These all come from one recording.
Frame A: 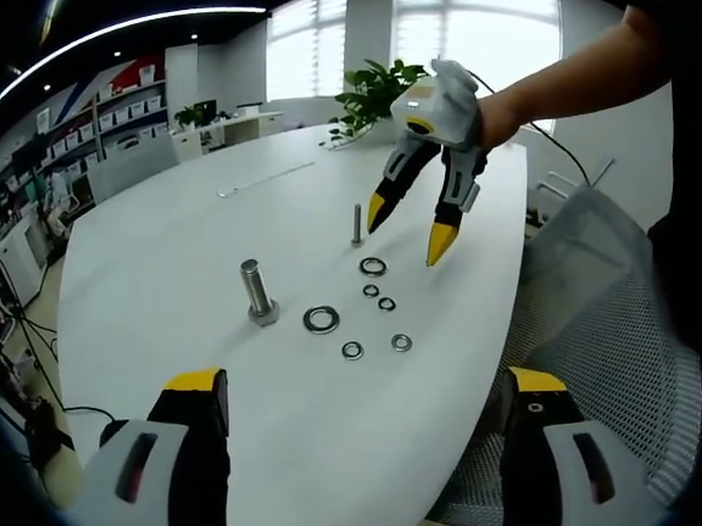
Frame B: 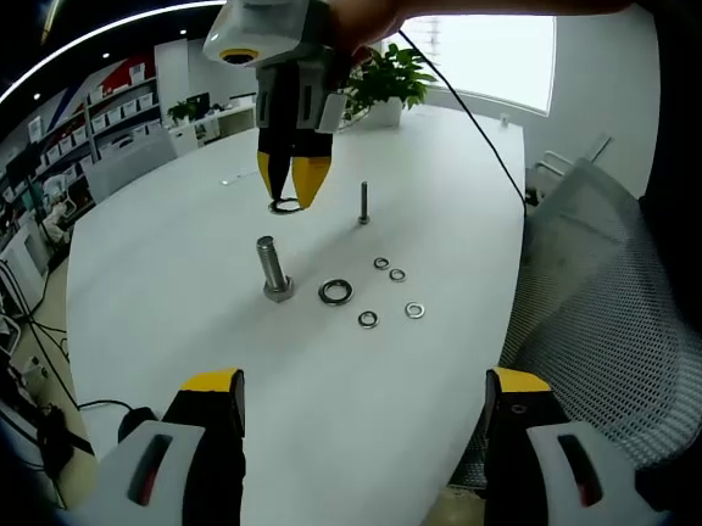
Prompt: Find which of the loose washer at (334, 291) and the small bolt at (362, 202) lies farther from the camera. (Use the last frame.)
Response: the small bolt

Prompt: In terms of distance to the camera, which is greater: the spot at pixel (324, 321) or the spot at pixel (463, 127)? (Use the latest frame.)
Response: the spot at pixel (463, 127)

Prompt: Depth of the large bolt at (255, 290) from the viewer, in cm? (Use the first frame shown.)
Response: approximately 22.7 centimetres

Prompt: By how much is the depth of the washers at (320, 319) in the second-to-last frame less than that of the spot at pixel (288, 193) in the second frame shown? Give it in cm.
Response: 20.0 centimetres

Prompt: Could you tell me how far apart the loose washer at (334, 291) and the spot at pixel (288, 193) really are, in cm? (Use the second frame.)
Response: approximately 26.5 centimetres

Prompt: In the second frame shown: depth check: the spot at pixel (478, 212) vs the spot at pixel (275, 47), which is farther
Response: the spot at pixel (478, 212)

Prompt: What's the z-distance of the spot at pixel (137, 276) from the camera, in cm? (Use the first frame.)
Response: approximately 30.2 centimetres

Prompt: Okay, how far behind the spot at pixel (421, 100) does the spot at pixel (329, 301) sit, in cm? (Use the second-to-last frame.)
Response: approximately 9.3 centimetres

